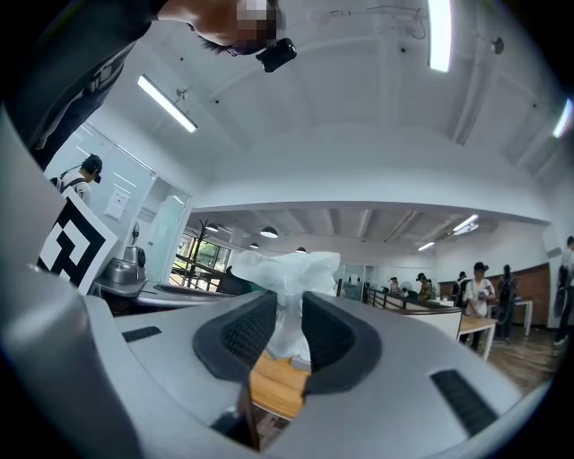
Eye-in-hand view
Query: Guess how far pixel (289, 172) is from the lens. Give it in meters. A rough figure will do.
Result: 2.05m
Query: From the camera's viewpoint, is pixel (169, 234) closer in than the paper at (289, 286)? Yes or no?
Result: no
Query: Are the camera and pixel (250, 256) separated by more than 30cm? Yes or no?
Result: no
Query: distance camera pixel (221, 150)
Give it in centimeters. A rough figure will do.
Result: 282cm
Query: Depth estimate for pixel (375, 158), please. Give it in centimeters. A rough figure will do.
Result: 158cm
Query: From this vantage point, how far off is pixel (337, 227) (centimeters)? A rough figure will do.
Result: 522cm
